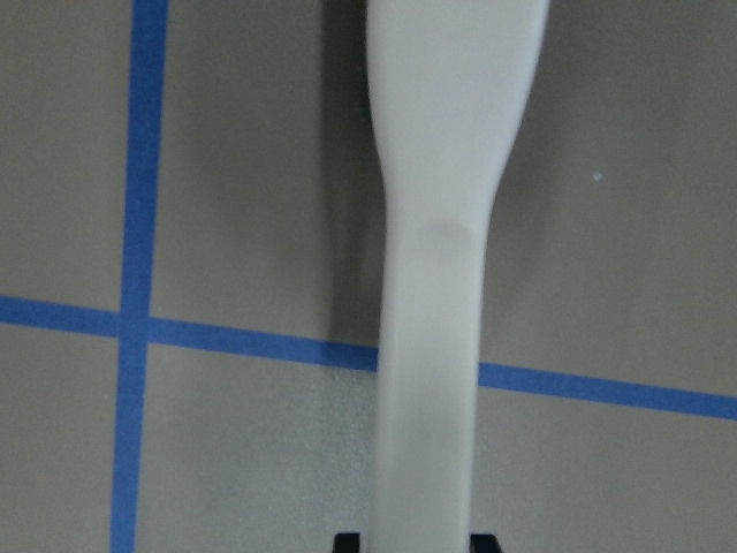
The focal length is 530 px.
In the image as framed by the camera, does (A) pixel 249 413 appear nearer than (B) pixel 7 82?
No

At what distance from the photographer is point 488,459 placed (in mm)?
213

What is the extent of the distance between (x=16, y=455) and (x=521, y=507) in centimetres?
20.0

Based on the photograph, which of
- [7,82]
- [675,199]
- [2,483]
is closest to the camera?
[7,82]

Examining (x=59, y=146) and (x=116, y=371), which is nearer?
(x=59, y=146)

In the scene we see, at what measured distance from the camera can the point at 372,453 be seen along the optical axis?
0.682ft

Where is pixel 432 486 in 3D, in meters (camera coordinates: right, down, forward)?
(0.013, 0.044, 0.110)

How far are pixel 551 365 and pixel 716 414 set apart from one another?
2.90 inches

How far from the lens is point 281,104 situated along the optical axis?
0.166 meters

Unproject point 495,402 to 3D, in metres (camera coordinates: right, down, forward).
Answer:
(0.048, 0.049, 0.205)

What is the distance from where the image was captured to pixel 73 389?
19.3 centimetres

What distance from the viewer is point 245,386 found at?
19.7 cm

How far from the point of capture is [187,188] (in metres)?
0.173

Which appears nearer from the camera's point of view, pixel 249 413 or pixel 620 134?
pixel 620 134

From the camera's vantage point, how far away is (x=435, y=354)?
0.107 m

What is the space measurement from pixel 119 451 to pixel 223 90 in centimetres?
13.9

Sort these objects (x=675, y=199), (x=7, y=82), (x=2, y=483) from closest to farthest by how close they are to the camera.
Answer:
(x=7, y=82) → (x=675, y=199) → (x=2, y=483)

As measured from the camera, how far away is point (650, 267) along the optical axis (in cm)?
19.0

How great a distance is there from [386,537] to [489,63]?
98 mm

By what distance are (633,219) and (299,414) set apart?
0.139m

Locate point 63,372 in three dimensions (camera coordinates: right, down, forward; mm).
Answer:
(-110, 35, 191)

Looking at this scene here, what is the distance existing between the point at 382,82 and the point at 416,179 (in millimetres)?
19

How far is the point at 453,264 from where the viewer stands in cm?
10.6
